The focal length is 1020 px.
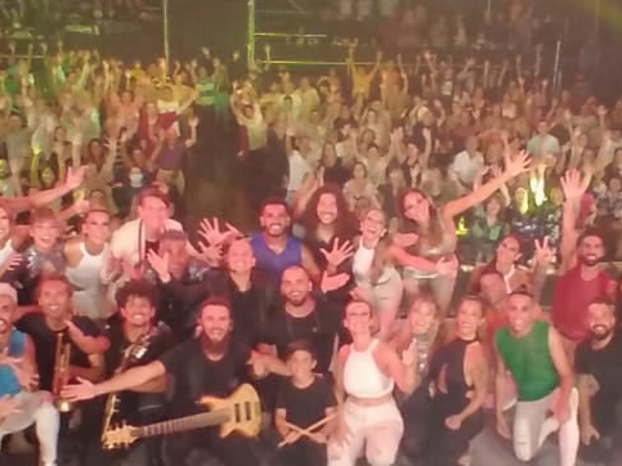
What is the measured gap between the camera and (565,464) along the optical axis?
551 centimetres

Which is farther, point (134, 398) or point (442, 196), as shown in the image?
point (442, 196)

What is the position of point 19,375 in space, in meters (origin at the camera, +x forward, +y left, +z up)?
(5.14, 1.48, -0.73)

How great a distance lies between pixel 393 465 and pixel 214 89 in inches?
136

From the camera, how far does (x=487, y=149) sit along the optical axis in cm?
830

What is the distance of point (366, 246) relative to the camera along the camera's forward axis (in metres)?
6.11

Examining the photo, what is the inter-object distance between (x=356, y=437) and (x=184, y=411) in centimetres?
93

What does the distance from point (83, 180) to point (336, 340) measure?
263cm

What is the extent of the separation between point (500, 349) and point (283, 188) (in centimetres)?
292

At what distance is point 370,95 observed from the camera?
815 cm

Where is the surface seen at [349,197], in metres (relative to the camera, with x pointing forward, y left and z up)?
(8.00, -0.30, 0.27)

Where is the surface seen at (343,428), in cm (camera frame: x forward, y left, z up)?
(545, -17, -105)

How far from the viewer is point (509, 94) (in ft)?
27.5

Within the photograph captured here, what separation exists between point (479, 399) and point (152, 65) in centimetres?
383

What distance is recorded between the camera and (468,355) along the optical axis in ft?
18.0

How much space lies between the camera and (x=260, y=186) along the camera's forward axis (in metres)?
8.06

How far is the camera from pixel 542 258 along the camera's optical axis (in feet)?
22.3

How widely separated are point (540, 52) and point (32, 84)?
402cm

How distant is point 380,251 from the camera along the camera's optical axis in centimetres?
623

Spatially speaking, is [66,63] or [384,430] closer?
[384,430]

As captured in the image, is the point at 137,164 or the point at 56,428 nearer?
the point at 56,428
